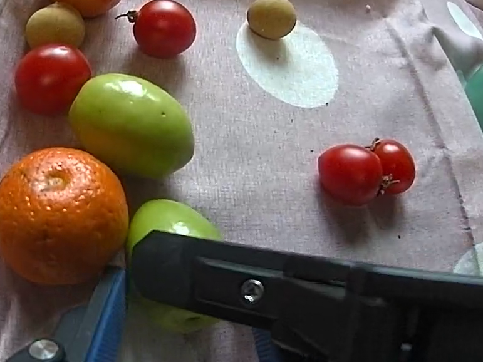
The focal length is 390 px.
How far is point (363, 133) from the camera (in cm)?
20.0
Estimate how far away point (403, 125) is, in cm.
20.4
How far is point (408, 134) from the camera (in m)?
0.203
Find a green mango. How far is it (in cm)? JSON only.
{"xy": [124, 118], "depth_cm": 12.3}
